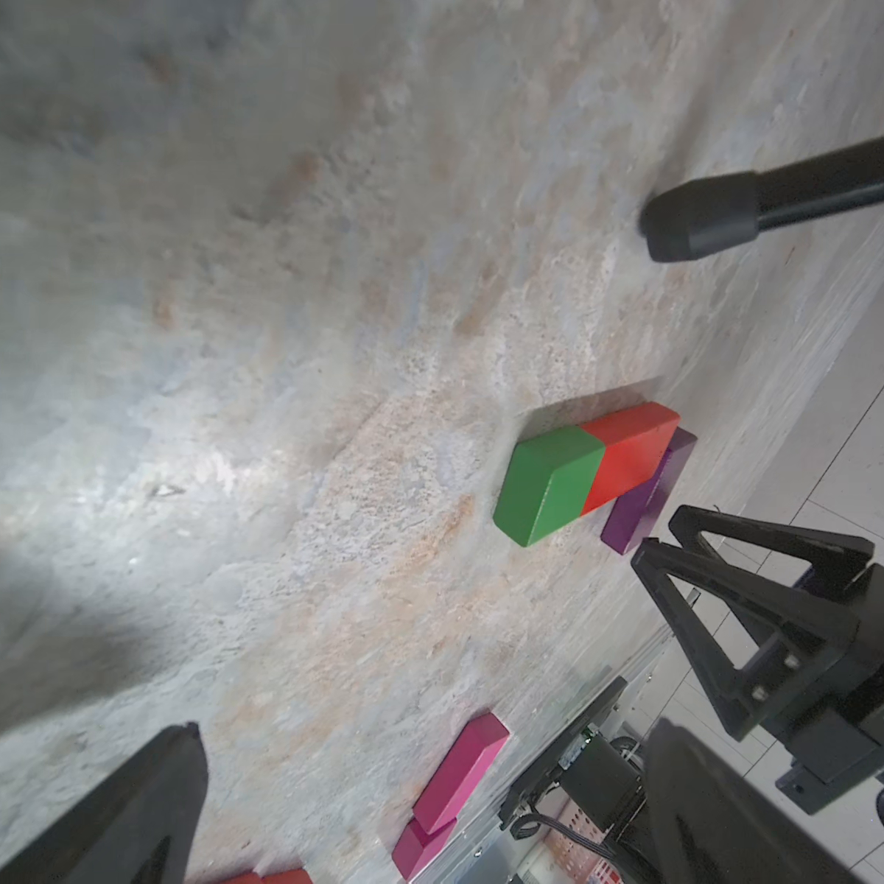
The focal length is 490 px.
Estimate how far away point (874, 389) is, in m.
0.53
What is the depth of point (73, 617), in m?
0.08
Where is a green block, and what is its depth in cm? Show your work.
Pixel: (552, 468)
Endpoints: (522, 546), (569, 426)
Apparent size = √((569 - 522)² + (546 - 426)²) = 129 px
Actual size ≈ 3.9 cm
Distance = focal length · actual size / apparent size = 490 · 3.9 / 129 = 14.8 cm
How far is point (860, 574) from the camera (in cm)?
23.5
